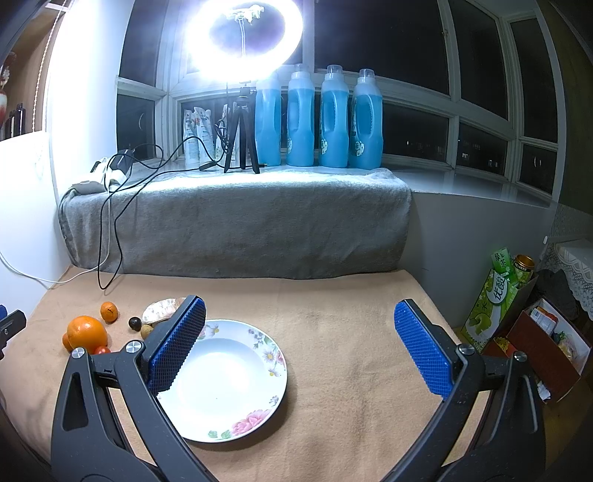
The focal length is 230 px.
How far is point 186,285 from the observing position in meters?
0.403

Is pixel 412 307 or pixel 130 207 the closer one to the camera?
pixel 412 307

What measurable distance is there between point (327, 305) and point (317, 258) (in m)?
0.095

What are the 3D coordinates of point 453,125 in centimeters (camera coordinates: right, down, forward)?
(92.3, -65.0, 101.7)

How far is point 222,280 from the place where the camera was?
16.77 inches

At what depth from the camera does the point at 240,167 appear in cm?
54.6

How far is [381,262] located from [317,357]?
0.237 m

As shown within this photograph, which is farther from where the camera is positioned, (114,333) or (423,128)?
(423,128)

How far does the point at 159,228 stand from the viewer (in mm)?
381

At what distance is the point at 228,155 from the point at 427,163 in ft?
3.678

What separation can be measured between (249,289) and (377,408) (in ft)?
0.968

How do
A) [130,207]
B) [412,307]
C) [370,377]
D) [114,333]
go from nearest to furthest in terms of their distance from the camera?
1. [412,307]
2. [370,377]
3. [114,333]
4. [130,207]

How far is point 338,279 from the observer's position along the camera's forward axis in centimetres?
43.1

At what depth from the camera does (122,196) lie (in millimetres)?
351

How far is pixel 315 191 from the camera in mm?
375

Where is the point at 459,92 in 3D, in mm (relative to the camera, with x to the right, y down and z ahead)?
(982, -861, 924)

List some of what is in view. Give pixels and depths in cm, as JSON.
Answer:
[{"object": "floral plate", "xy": [259, 370], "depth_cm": 23.7}]

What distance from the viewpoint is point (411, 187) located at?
412 millimetres
